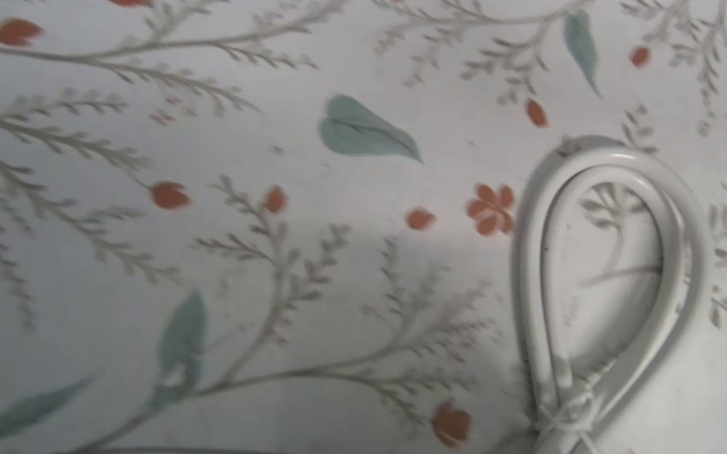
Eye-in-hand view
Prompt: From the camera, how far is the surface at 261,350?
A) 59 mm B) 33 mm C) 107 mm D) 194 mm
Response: C

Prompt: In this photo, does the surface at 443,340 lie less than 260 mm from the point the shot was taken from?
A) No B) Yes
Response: B

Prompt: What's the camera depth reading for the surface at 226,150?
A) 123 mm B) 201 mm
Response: A

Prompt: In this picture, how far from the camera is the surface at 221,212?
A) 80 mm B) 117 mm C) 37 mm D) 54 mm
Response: B

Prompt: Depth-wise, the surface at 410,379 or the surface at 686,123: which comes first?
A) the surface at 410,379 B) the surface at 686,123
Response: A

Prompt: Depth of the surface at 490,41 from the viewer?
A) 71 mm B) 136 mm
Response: B

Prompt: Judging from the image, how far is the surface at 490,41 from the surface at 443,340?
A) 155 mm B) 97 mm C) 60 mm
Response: B

